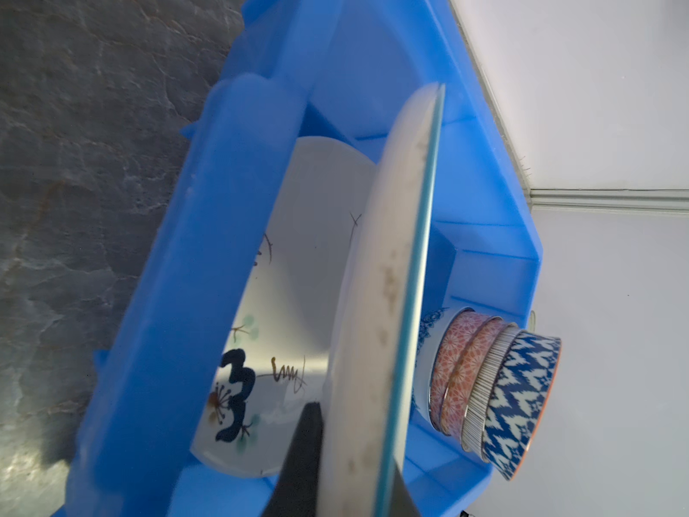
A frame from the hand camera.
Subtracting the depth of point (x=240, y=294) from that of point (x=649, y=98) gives 335 mm.
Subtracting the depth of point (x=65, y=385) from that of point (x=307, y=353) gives 79 mm.
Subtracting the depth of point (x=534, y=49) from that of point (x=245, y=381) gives -216 mm.
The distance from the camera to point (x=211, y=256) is 67 mm.
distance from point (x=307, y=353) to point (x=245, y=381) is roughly 48 mm
